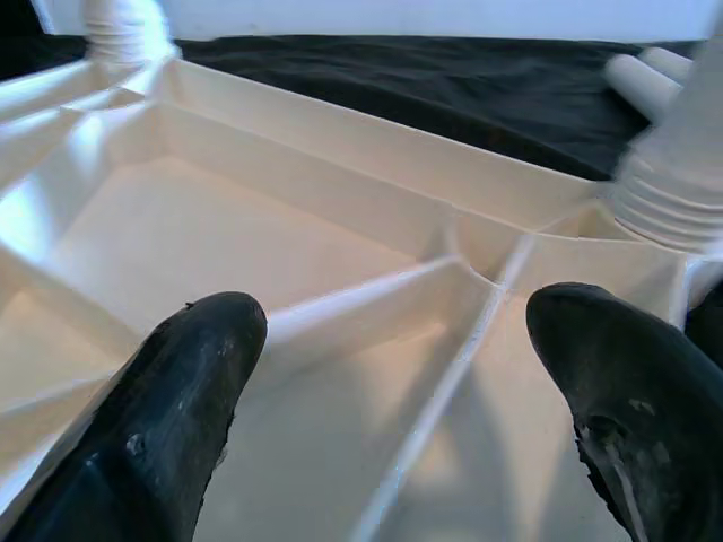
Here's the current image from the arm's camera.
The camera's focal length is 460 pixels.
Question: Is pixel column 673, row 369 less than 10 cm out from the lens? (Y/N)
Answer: Y.

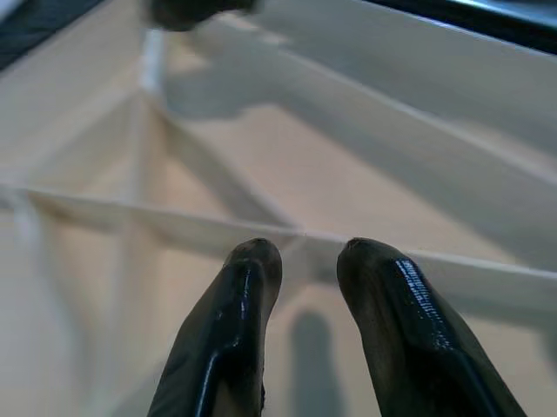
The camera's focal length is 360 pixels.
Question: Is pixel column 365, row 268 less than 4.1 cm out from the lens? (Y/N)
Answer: N.

